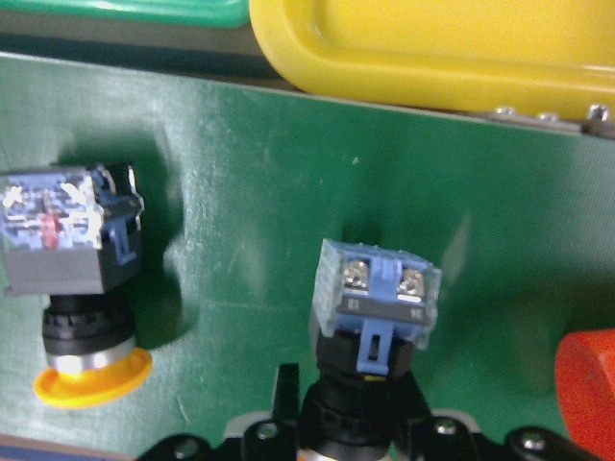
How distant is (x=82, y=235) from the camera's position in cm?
14.0

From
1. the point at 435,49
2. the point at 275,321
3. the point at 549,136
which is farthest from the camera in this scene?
the point at 435,49

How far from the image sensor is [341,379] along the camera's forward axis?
4.95 inches

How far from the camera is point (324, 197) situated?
0.512 feet

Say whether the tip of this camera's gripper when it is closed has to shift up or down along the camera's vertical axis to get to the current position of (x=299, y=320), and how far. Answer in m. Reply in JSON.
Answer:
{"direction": "up", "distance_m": 0.025}

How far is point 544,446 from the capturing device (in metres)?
0.10

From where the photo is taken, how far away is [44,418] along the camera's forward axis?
0.19m

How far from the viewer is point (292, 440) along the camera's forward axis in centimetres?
11.1

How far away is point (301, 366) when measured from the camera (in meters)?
0.17

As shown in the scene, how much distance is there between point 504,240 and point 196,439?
118mm

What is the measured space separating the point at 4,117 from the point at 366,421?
158 millimetres

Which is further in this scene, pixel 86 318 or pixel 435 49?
pixel 435 49

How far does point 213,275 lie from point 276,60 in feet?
0.30

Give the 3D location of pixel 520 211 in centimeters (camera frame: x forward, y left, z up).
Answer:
(15.4, -7.2, 0.5)

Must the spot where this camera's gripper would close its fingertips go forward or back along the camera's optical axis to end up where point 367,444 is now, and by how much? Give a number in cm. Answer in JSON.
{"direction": "back", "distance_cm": 3.8}

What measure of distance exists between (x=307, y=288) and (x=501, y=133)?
8.6 centimetres

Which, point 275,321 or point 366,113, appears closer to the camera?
point 366,113

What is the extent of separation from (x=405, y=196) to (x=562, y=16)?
0.12 meters

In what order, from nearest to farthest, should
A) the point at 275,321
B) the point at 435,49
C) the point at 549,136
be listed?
the point at 549,136 < the point at 275,321 < the point at 435,49

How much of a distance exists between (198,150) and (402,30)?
0.11 m

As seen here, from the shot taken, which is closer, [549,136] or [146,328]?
[549,136]

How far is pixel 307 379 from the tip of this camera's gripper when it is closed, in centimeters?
2.0

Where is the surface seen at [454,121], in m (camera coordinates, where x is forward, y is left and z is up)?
(0.147, -0.046, 0.035)

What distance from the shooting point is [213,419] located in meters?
0.18

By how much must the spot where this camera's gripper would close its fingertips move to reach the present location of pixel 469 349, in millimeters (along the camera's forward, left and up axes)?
(9, -49, 14)

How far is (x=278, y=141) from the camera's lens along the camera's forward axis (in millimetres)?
151

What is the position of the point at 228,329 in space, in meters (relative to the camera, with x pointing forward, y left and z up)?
(0.172, 0.033, -0.040)
